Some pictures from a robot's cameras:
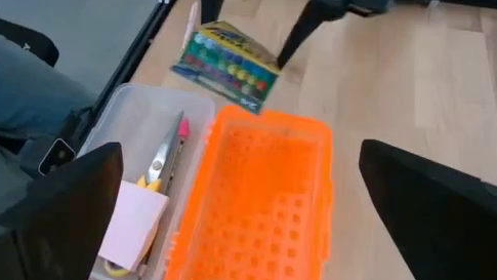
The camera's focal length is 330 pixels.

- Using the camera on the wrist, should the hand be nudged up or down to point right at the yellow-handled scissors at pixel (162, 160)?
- That's a move down.
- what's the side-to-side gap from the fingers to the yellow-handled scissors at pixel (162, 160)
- Around 7.6cm to the left.
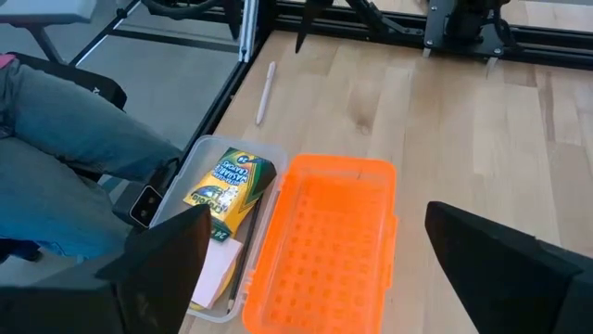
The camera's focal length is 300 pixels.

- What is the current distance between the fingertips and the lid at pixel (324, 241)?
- That's about 26.4cm.
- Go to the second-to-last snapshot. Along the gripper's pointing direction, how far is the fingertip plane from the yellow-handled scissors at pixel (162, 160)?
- Around 25.4cm to go.
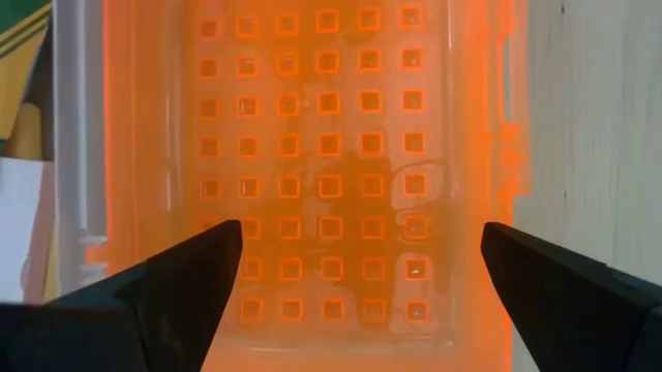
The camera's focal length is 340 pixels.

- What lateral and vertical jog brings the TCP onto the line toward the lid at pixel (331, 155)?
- 1.0cm to the left and 1.9cm up in the end effector's frame.
